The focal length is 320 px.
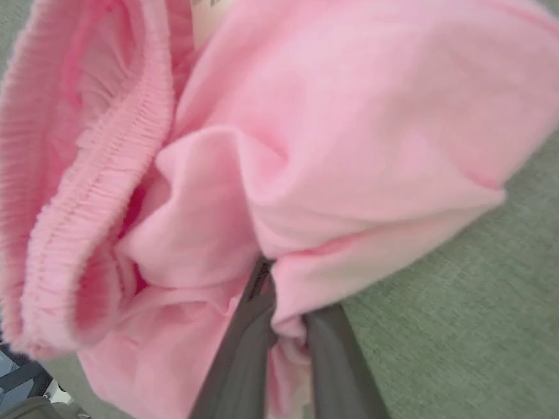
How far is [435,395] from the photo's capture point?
97 mm

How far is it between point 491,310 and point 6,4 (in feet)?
0.763

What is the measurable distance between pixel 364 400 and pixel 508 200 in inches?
2.90

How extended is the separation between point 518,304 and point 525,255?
1.5 cm

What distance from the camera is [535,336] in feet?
0.292

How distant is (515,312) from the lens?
0.090 metres

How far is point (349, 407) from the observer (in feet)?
0.177

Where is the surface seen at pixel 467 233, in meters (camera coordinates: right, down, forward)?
(0.057, 0.007, 0.094)

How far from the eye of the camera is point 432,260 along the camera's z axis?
0.097 m

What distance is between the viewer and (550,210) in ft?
0.289

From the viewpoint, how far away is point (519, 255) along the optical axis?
0.296ft

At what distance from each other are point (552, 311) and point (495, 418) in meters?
0.037

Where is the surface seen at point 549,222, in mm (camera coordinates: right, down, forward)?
(79, 4, 88)

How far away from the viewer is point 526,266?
9.0 centimetres

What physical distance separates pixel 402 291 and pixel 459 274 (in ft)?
0.058

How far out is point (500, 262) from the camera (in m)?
0.092

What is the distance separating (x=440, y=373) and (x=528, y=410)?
0.027 meters

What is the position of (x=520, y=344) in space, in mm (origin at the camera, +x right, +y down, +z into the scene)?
(72, 40, 90)
